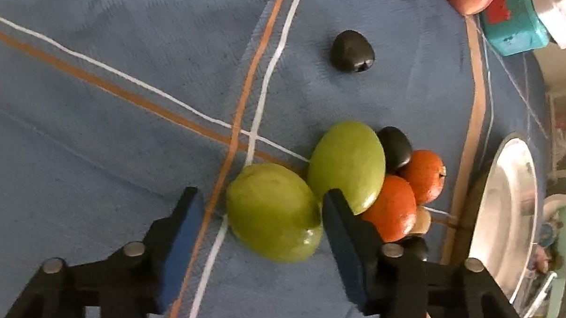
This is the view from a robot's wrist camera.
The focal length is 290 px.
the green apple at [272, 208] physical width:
37 mm
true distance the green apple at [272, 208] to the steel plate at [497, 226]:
310 mm
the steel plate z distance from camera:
232 mm
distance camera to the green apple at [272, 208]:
108 mm
